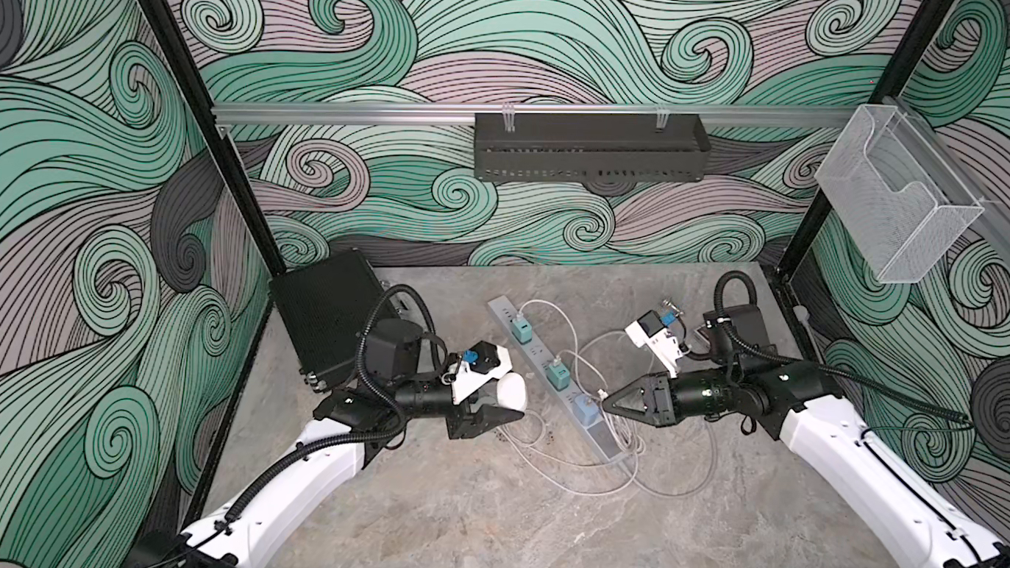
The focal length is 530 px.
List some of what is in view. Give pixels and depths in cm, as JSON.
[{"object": "white usb cable", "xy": [637, 460], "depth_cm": 93.0}, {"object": "beige coiled cable", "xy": [627, 493], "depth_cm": 89.9}, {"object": "small teal usb charger", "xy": [523, 332], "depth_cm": 103.5}]
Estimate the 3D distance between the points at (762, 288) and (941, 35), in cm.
54.1
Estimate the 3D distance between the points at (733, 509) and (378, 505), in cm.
58.7
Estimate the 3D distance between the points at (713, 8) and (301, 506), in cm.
92.2
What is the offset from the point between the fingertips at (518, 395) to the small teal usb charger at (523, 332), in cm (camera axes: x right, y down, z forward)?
1.5, -7.8, 27.7
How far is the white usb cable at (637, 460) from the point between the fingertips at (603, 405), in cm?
25.1
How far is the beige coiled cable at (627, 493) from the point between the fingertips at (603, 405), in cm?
25.0
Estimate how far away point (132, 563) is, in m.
0.412
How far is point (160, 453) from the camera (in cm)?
86.3
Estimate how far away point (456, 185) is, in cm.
111.7
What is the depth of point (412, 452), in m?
0.948
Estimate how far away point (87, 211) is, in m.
0.713
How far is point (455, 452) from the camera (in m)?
0.947
